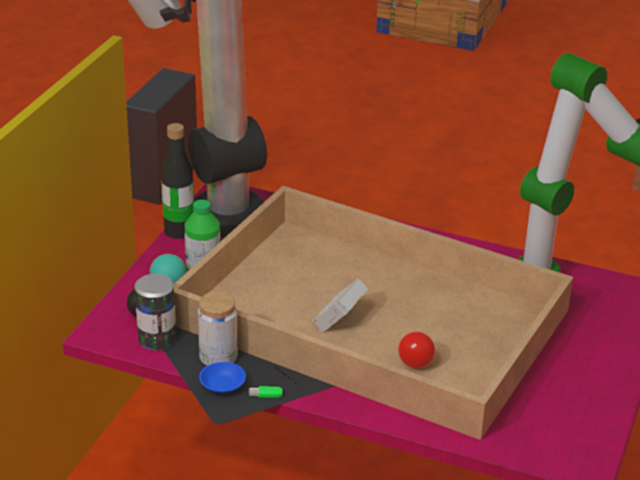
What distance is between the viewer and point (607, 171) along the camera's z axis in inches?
163.13

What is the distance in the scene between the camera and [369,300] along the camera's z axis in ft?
8.310

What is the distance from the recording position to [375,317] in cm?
249.1

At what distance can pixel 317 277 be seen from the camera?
2589 millimetres

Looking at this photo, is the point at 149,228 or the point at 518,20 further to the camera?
the point at 518,20

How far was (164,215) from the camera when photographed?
267.8cm

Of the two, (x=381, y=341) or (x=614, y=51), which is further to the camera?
(x=614, y=51)

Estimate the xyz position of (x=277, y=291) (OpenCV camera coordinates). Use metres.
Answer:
(-0.078, 0.094, 2.549)

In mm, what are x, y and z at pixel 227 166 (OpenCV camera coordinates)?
(-174, -138, 2616)

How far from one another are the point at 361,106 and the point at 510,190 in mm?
646

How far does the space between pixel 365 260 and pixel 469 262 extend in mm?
203

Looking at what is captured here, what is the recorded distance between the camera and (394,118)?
14.376 feet

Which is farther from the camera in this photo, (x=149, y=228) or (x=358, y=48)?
(x=358, y=48)

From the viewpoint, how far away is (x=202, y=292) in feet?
8.259

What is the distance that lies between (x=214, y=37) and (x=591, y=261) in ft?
5.269

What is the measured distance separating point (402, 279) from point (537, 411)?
415 mm

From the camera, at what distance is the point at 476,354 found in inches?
94.88
